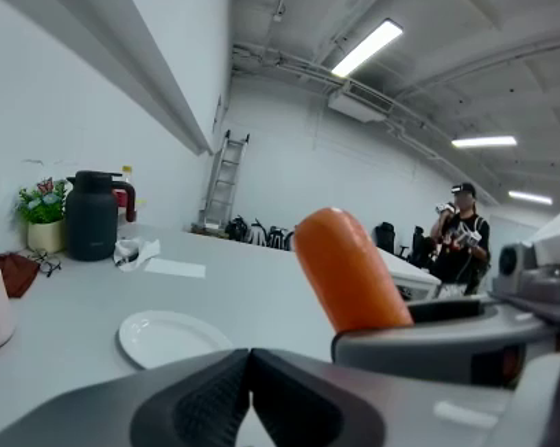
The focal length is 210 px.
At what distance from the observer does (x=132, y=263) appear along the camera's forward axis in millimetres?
418

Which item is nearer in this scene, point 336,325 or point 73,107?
point 336,325

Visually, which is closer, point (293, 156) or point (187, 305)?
point (187, 305)

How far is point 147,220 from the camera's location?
48.19 inches

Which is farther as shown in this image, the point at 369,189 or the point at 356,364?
the point at 369,189

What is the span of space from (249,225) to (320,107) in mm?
2571

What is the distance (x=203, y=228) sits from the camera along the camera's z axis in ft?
8.118

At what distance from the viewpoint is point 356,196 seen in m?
4.066

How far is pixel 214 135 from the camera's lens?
9.811 ft

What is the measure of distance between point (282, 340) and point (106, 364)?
27.9 cm

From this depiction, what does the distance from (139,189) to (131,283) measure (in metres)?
0.914

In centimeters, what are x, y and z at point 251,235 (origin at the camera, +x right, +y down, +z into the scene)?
(-45.9, 19.1, 339.2)

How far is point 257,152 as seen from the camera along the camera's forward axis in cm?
351.8

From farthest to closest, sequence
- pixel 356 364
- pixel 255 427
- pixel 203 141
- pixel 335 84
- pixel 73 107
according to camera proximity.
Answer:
pixel 335 84
pixel 203 141
pixel 73 107
pixel 255 427
pixel 356 364

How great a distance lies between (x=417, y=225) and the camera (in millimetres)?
4575

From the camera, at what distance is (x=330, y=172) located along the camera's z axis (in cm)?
388.2

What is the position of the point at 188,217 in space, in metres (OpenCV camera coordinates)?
(-1.192, -0.099, 2.555)

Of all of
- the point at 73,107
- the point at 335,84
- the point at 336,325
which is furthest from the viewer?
the point at 335,84

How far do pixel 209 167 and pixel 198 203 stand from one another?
2.160 ft

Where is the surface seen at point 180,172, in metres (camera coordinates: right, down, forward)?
(-0.944, -0.521, 1.845)

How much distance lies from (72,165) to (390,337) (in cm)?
84.1

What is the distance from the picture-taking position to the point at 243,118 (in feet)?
11.145

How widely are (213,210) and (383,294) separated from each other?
3.543 metres
